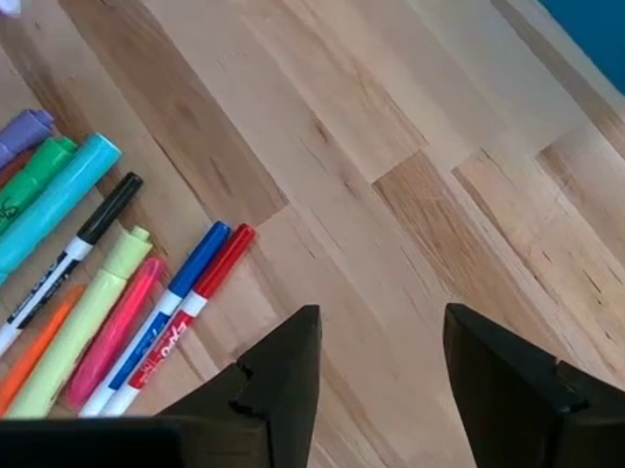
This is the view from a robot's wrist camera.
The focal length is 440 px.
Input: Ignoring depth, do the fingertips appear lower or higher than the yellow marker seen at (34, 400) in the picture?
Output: Higher
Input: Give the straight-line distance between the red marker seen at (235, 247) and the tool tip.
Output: 6 in
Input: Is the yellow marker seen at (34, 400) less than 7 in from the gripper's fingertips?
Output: No
